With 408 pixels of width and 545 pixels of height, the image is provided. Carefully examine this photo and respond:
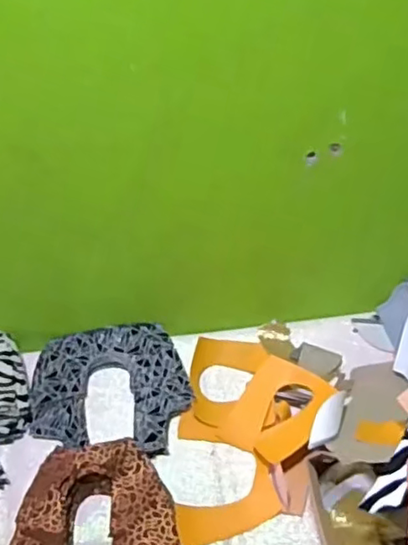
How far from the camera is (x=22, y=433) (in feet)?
2.462

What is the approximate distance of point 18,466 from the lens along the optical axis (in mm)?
729

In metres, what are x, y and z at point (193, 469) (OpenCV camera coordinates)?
(-0.012, 0.237, 0.714)

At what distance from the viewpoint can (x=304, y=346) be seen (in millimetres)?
817

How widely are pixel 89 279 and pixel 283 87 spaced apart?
0.321m

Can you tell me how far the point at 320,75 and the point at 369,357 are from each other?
37.0 centimetres

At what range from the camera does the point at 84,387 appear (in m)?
0.790

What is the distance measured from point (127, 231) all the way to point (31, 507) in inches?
12.94

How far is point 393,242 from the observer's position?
2.610 feet

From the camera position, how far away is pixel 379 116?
25.62 inches

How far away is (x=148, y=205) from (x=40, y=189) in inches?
4.50

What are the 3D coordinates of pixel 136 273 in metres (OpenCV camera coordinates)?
(-0.081, 0.008, 0.788)

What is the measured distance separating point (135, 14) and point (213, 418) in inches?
17.23

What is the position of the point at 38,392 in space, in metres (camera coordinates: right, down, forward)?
(-0.207, 0.155, 0.777)

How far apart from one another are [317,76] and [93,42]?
0.203 m

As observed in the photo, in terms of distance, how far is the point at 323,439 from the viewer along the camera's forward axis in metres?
0.648

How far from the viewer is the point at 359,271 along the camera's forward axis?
2.693ft

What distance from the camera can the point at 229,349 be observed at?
818mm
